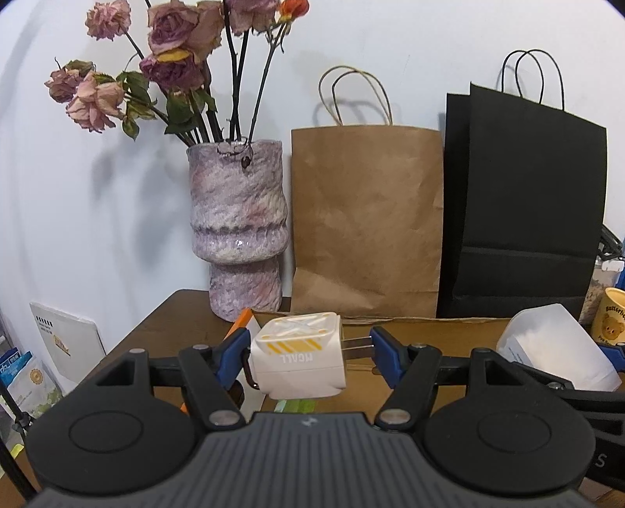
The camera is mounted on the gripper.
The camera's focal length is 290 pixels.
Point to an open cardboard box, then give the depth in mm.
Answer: (438, 332), 276 mm
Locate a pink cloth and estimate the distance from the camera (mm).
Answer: This image doesn't seem to have a pink cloth in it.
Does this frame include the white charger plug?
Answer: Yes
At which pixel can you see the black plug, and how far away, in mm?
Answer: The camera can't see the black plug from here.
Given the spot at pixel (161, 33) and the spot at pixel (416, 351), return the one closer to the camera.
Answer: The spot at pixel (416, 351)
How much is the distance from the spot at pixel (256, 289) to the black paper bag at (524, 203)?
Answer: Roughly 364 mm
